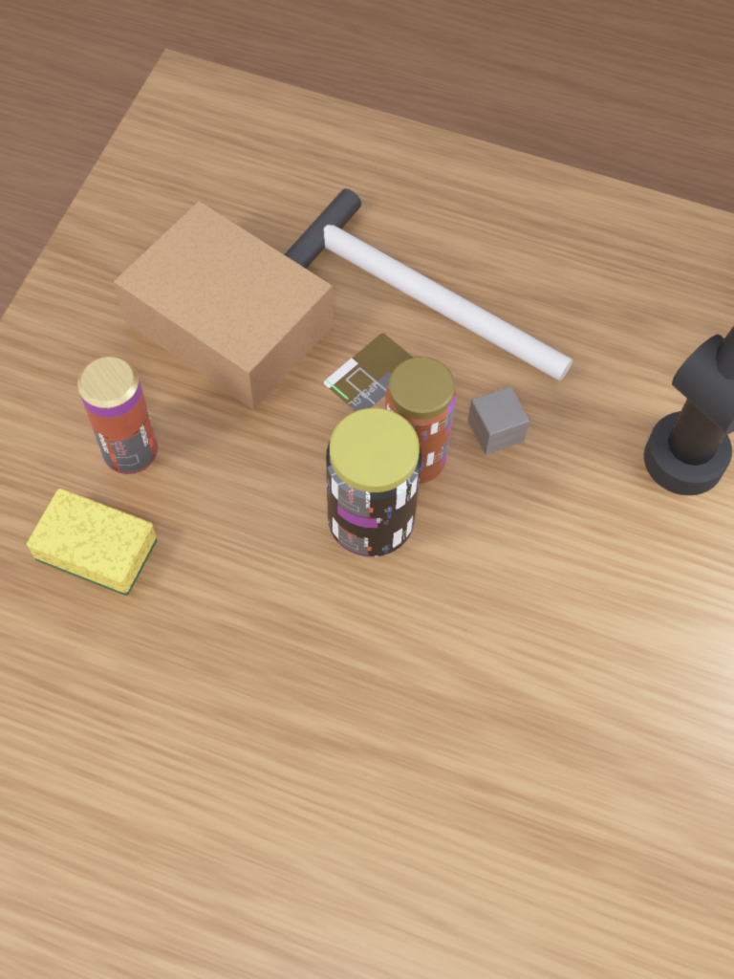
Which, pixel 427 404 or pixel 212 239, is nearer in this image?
pixel 427 404

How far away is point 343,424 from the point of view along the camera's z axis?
104.6cm

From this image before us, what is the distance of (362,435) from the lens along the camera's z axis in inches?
41.01

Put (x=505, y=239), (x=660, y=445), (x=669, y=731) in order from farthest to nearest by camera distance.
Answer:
(x=505, y=239)
(x=660, y=445)
(x=669, y=731)

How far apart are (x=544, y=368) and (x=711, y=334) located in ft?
0.612

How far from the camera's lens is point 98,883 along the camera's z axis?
1.015 metres

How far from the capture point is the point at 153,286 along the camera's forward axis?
47.22 inches

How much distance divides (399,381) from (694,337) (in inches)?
14.49

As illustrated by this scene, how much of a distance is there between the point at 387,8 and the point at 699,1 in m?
0.615

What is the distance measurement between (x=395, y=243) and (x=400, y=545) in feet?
1.169

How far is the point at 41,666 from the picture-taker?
3.600 ft

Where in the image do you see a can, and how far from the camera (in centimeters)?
[118, 414], 108.2 centimeters

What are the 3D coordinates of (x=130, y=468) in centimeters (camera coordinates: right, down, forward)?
(-22.4, -1.9, 117.1)

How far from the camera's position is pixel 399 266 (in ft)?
4.167

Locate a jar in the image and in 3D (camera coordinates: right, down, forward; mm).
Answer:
[424,407], at (50, -70, 1063)

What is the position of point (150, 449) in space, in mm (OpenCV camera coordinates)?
(-204, -37, 1167)

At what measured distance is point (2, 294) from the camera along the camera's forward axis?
2091 millimetres

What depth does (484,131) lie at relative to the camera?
227.3 cm

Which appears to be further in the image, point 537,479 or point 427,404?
point 537,479
